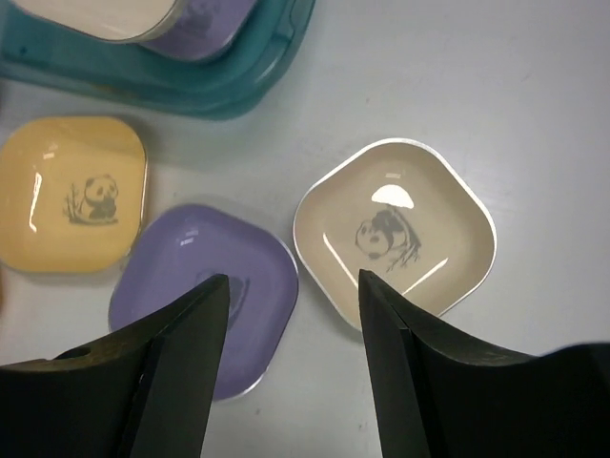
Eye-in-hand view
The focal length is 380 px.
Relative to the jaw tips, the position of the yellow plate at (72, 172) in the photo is higher.
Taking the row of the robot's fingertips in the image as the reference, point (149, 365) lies below it.
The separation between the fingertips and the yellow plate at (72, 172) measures 0.322 m.
